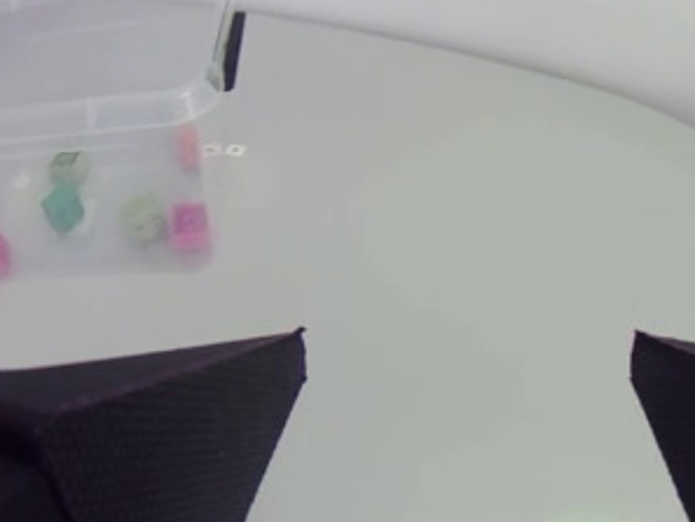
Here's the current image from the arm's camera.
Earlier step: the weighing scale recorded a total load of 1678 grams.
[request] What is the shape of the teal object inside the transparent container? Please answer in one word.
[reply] Cube
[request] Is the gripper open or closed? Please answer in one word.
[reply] Open
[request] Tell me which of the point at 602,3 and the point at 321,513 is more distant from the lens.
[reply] the point at 602,3
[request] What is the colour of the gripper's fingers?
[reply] The gripper's fingers are black.
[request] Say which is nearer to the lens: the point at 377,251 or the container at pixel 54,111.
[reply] the container at pixel 54,111
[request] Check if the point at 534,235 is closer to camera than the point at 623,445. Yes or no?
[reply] no
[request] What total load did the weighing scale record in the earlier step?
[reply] 1678 grams
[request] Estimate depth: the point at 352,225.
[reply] 17.5 inches
